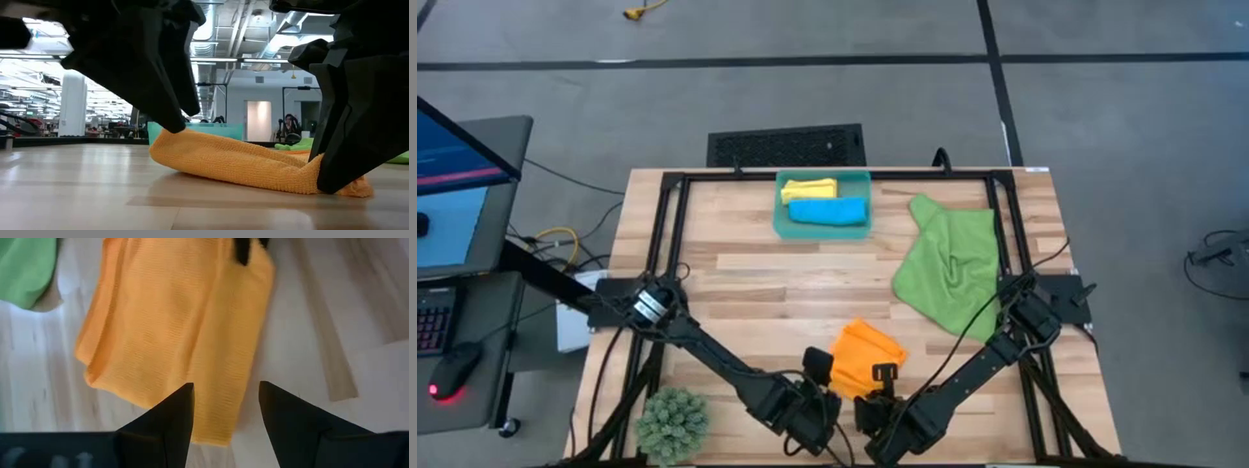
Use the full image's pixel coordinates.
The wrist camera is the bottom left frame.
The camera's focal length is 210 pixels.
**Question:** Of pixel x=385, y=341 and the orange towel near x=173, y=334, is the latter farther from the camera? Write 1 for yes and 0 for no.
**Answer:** 1

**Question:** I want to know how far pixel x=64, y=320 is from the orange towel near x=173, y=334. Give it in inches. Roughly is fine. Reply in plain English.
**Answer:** The vector from pixel x=64, y=320 to the orange towel near x=173, y=334 has a length of 6 in.

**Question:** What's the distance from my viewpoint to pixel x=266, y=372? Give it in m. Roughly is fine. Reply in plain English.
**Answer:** Pixel x=266, y=372 has a depth from the camera of 0.15 m.

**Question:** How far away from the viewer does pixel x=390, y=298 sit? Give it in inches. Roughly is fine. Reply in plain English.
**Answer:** The z-distance from the camera to pixel x=390, y=298 is 5 in.

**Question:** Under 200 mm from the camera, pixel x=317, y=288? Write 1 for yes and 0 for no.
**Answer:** 1

